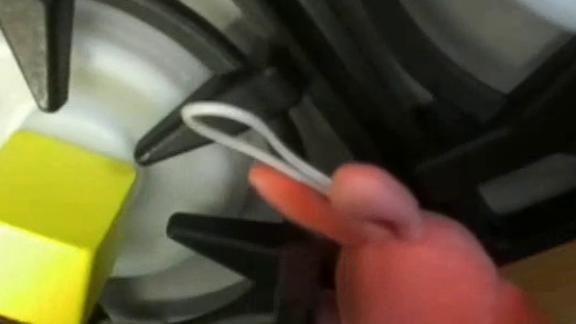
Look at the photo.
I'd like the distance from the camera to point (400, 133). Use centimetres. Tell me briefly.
16.1cm.

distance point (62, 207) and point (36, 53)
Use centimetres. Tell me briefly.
Around 3.2cm.

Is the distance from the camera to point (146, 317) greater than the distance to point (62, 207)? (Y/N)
Y

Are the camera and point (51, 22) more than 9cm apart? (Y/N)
Y

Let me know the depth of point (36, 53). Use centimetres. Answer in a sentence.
I'd estimate 15.7cm.

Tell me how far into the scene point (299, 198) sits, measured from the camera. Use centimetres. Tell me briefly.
Depth: 15.5cm.

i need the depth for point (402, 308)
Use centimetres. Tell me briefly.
Looks like 15.1cm.

